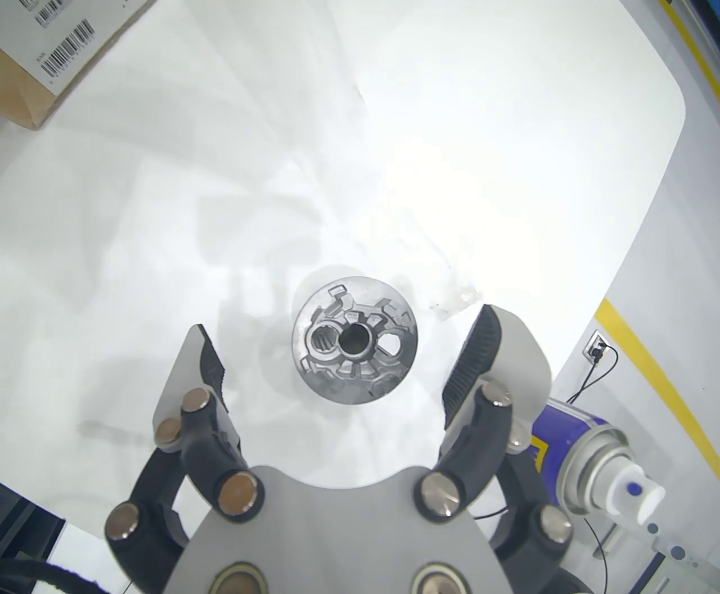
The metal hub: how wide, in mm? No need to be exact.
56 millimetres.
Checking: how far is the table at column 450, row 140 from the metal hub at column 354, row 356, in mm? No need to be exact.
159 millimetres.
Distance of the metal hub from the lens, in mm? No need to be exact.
124 millimetres.
